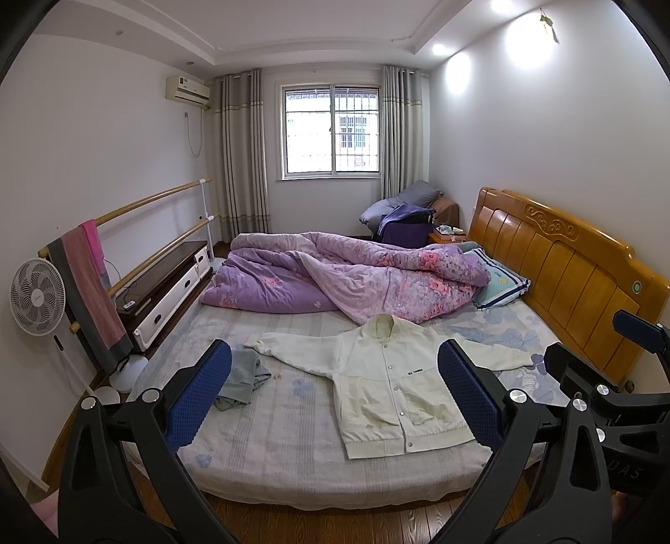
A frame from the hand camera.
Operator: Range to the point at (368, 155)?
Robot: 134.0 inches
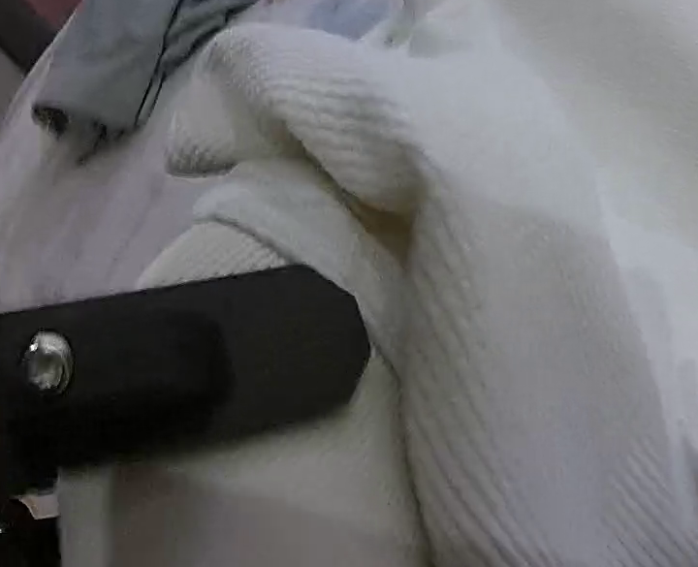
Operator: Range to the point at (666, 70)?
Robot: 6.3 inches
